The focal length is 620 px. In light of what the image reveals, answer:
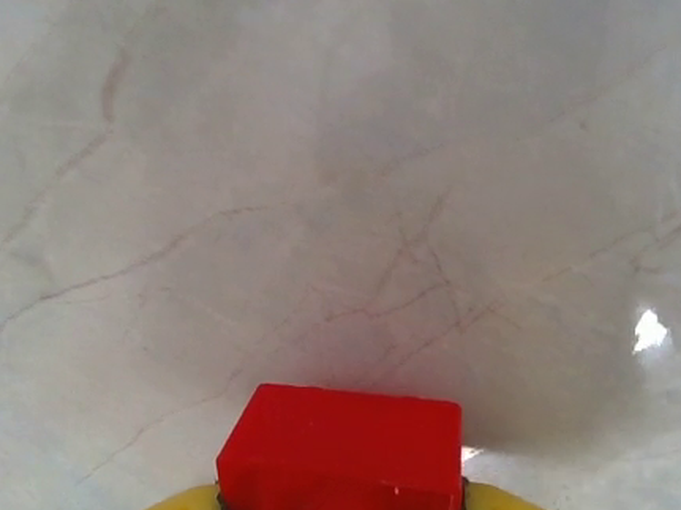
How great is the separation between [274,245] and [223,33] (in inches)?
1.27

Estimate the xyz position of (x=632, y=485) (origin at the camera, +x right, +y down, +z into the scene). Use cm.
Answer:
(4.8, 3.7, 9.9)

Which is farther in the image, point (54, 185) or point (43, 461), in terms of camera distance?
point (43, 461)

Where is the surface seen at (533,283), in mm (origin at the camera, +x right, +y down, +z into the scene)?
(29, 4, 93)

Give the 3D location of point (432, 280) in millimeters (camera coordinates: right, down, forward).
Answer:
(14, 4, 96)

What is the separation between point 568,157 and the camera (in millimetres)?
86

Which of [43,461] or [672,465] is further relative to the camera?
[43,461]

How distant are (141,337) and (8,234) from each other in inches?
1.17

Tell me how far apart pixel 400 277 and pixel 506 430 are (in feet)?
0.103

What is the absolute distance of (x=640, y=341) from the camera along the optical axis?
0.092m

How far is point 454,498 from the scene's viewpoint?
0.077 meters

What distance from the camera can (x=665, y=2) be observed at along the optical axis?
0.079 meters

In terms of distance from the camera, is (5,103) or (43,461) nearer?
(5,103)

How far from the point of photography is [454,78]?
86mm

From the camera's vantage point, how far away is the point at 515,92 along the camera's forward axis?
8.5cm

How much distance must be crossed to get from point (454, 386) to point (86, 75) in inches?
3.01

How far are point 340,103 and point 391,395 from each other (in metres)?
0.048

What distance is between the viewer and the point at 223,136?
0.096 metres

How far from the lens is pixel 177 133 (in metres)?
0.097

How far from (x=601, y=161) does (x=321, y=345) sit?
0.051 meters

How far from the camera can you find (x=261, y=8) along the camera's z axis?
3.50 inches
